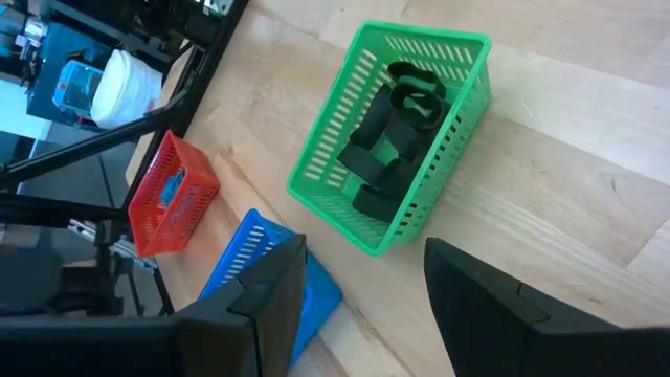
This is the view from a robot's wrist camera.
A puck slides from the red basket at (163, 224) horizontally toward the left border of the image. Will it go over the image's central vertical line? no
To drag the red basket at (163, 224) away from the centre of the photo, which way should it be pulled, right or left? left
